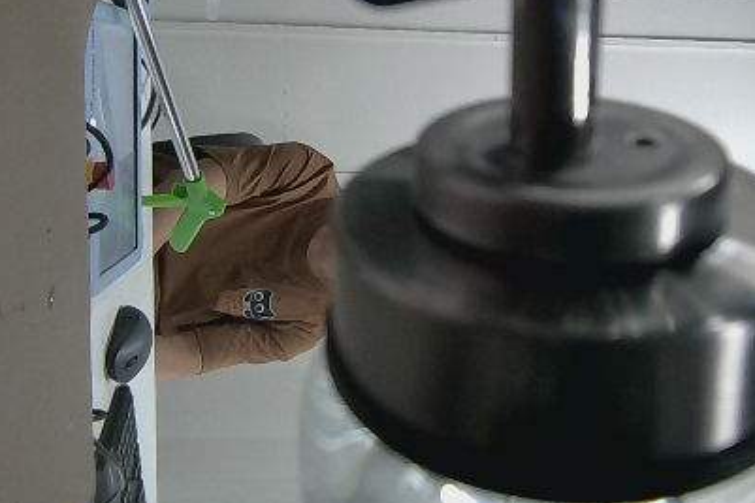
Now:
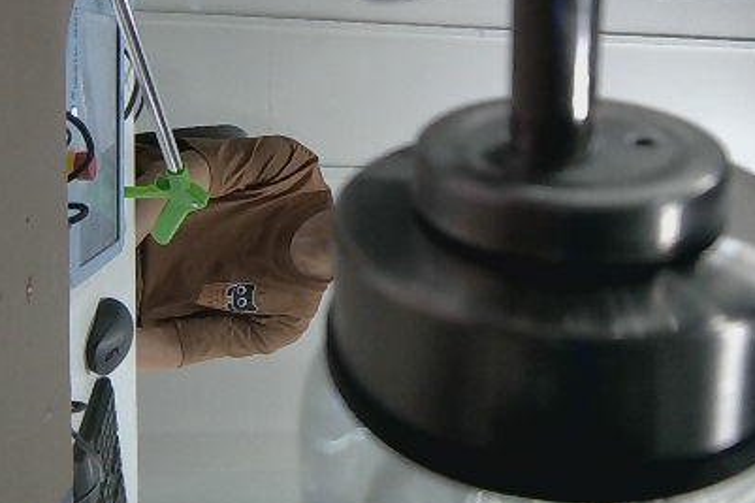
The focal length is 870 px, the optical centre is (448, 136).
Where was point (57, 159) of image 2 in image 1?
[77, 170]
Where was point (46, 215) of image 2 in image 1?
[66, 226]
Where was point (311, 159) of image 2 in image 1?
[326, 165]
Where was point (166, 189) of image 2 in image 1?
[183, 197]
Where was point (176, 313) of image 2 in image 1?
[194, 321]
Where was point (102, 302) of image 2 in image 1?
[121, 310]
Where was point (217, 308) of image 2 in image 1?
[235, 314]
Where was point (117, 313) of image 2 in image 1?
[136, 321]
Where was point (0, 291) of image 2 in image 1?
[23, 300]
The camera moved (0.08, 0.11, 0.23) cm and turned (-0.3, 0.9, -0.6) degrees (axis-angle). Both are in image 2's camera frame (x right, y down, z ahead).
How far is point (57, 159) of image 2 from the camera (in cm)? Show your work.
In image 1: (77, 170)
Lens distortion: small
With the camera's turn undone = (77, 170) rotated by (0.3, -0.9, 0.6) degrees = (60, 162)
Parallax in x = 60 - 57 = 3 px, too small to triangulate
Estimated depth ~ 56.5 cm
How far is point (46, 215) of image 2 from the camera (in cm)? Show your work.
In image 1: (66, 226)
Lens distortion: small
With the camera's turn undone = (66, 226) rotated by (0.3, -0.9, 0.6) degrees = (49, 218)
Parallax in x = 49 - 46 = 3 px, too small to triangulate
Estimated depth ~ 54.7 cm
